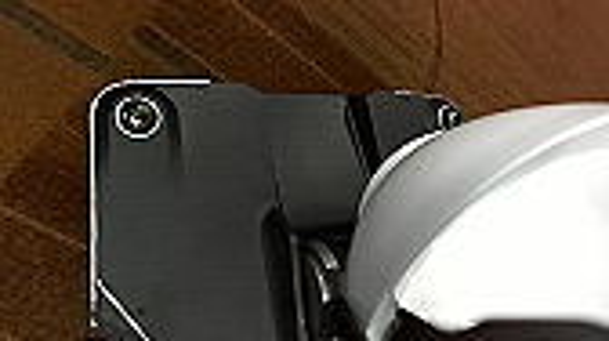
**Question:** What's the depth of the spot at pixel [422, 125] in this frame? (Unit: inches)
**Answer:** 24.8 inches.

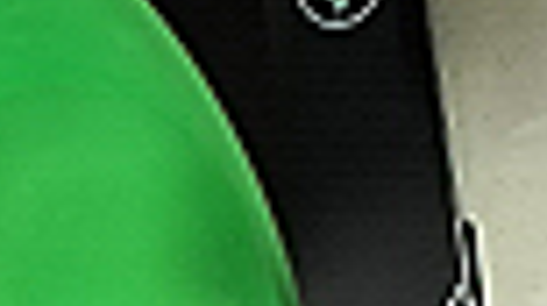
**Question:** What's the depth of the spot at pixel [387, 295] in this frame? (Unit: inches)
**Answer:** 18.6 inches.

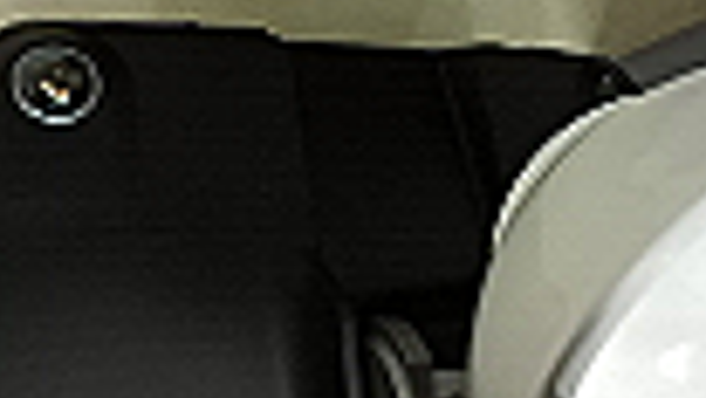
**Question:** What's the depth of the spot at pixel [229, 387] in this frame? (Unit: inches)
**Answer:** 16.9 inches.

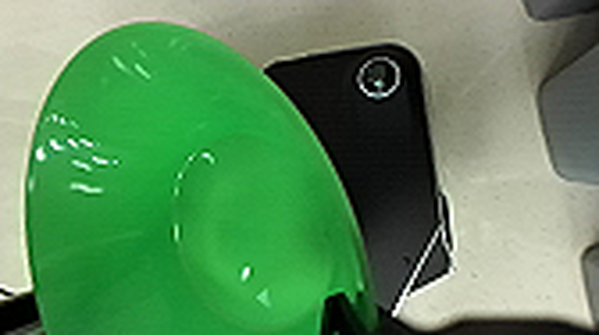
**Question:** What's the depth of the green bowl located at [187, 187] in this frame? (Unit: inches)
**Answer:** 7.4 inches.

